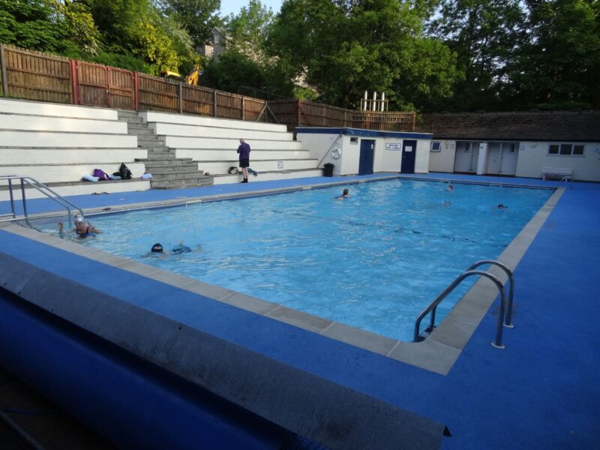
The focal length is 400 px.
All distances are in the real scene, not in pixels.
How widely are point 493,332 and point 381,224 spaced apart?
727cm

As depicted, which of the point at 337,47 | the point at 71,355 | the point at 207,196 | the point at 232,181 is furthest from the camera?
the point at 337,47

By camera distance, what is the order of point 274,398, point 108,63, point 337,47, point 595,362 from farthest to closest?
point 337,47 → point 108,63 → point 595,362 → point 274,398

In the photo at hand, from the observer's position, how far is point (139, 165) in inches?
539

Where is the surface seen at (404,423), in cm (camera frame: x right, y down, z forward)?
(35, 67, 134)

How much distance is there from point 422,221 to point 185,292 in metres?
8.68

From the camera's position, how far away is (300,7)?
28.3 m

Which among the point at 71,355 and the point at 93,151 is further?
the point at 93,151

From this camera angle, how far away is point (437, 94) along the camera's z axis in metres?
32.7

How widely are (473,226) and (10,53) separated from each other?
1557cm

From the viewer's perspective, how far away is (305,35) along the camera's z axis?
2941cm

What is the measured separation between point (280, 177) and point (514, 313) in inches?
621

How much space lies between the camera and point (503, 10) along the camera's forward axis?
113 feet

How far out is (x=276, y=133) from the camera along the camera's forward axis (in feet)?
73.6

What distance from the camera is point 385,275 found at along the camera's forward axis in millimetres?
6965

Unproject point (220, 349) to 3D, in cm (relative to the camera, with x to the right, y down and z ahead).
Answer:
(-35, 54, 172)

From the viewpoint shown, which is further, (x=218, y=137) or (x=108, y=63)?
(x=108, y=63)

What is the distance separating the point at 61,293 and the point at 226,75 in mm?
38854

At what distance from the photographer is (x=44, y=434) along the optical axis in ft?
8.26

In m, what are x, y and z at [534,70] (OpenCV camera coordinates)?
(18.58, -12.22, 31.55)

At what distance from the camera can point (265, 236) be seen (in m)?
9.12

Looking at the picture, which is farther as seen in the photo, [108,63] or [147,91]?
[108,63]

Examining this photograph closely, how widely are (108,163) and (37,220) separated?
5373 mm
